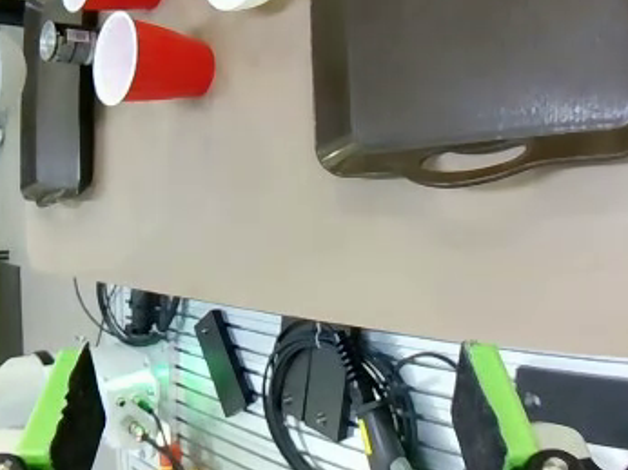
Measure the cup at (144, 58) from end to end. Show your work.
Physical span ≈ 12.9 cm
Endpoints: (95, 58), (213, 58)
Apparent span = 213 - 95 = 118 px
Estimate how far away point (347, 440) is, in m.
0.738
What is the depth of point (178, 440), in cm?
103.0
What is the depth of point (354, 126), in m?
0.541
